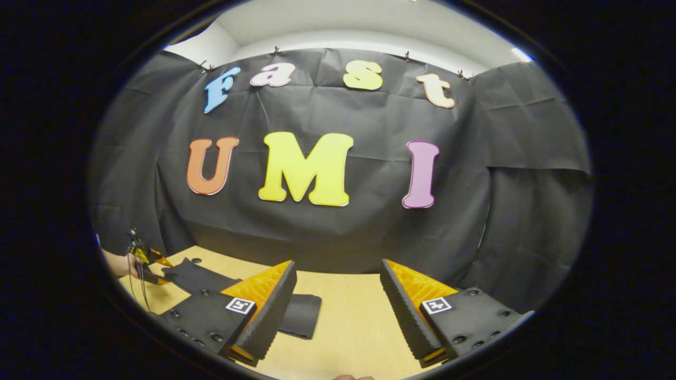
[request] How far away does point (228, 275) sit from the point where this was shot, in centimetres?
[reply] Depth: 52 centimetres.
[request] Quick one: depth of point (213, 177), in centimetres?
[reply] 60 centimetres, roughly.
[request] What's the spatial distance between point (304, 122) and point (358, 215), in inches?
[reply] 19 inches or so.
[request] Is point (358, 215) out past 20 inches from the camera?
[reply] Yes
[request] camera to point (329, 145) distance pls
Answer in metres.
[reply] 0.63 metres, roughly.
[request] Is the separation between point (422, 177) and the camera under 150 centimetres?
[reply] Yes
